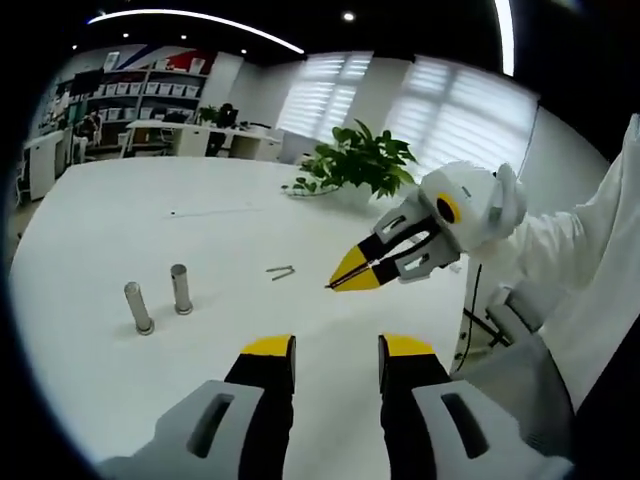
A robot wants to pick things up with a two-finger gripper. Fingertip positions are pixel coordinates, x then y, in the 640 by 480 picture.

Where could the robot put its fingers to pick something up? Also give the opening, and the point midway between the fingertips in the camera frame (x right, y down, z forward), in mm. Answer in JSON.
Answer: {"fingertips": [[164, 291], [197, 288]], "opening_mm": 42, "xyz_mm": [-178, 54, 197]}

